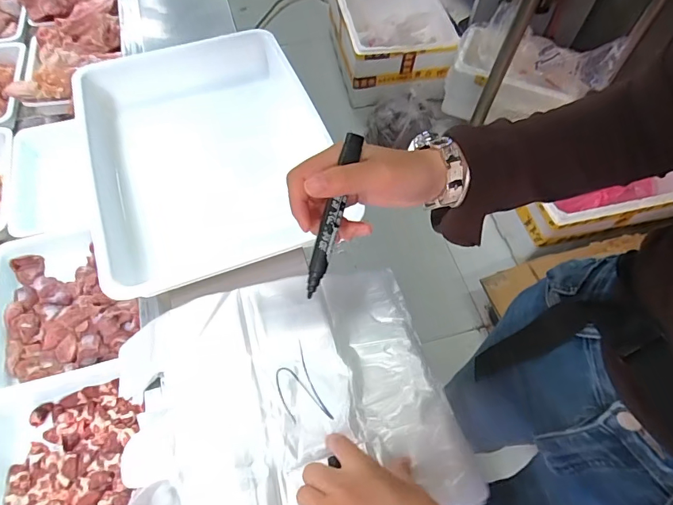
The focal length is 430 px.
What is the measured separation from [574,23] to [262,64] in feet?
5.678

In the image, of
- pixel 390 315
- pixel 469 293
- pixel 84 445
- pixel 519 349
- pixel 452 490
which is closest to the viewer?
pixel 452 490

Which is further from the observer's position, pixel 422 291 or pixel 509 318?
pixel 422 291

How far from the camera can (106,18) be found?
1.026 m

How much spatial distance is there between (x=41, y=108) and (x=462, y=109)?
4.601 feet

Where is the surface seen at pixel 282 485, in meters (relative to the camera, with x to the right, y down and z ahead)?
(-0.049, 0.208, 0.384)

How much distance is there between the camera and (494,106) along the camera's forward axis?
1.599 m

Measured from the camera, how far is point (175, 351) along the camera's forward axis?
0.461 m

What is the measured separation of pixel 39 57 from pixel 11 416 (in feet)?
2.982

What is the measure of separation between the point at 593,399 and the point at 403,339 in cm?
19.0

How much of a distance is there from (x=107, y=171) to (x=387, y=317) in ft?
1.313

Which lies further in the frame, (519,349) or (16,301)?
(16,301)

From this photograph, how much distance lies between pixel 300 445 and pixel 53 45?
1137mm

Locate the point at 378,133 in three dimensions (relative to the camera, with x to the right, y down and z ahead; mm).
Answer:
(172, -484, 1743)

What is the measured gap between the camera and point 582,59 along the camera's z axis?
1.548 metres

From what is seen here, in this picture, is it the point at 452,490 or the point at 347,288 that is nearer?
the point at 452,490

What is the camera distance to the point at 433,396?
0.447 m

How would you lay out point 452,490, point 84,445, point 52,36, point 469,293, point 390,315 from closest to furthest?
point 452,490
point 390,315
point 84,445
point 52,36
point 469,293

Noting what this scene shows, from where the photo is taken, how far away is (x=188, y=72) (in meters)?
0.660

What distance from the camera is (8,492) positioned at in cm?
61.8

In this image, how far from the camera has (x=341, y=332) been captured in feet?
1.582

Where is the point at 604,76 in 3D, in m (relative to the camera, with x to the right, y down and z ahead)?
(0.932, -0.610, 1.491)

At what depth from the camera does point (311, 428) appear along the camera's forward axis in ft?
1.372
